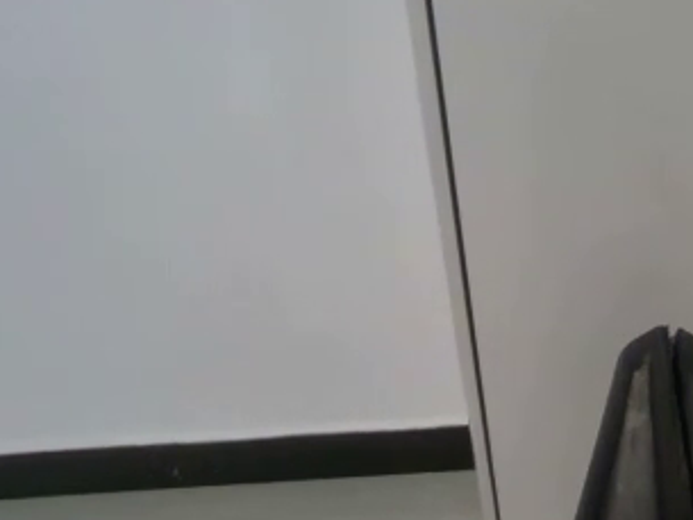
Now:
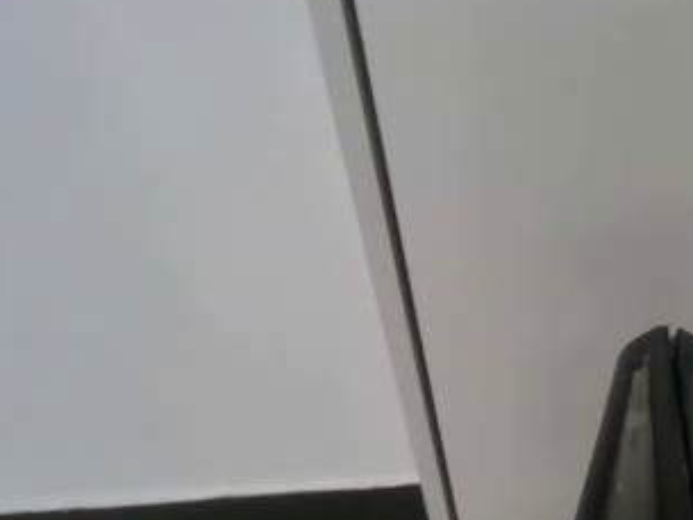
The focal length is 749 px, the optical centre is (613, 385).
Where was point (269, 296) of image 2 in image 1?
[334, 270]
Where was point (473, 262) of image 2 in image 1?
[513, 230]
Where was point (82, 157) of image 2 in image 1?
[205, 164]
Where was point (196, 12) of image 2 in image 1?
[298, 62]
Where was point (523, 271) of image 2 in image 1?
[541, 236]
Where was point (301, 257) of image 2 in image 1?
[360, 240]
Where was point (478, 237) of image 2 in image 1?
[517, 216]
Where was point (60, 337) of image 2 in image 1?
[171, 301]
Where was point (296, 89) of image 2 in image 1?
[366, 116]
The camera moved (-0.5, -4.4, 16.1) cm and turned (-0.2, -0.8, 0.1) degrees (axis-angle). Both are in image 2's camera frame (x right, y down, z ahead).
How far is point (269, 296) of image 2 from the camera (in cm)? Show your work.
Same point in image 1: (334, 270)
Lens distortion: small
Corrected for the turn = (334, 270) rotated by (0.2, 0.8, -0.1) degrees = (346, 268)
Disparity in x = 346 − 269 = 77 px
Pixels from centre = 346 − 613 = -267 px
Depth = (focal length × move right − pixels from centre × move ahead) ÷ disparity = (749 × (-0.5) − (-267) × 16.1) ÷ 77 = (-374.5 − (-4298.7)) ÷ 77 = 3924.2 ÷ 77 = 51.0 cm
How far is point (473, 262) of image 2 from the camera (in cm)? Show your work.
Same point in image 1: (513, 230)
Lens distortion: small
Corrected for the turn = (513, 230) rotated by (0.2, 0.8, -0.1) degrees = (523, 228)
Disparity in x = 523 − 473 = 50 px
Pixels from centre = 523 − 613 = -90 px
Depth = (focal length × move right − pixels from centre × move ahead) ÷ disparity = (749 × (-0.5) − (-90) × 16.1) ÷ 50 = (-374.5 − (-1449)) ÷ 50 = 1074.5 ÷ 50 = 21.5 cm
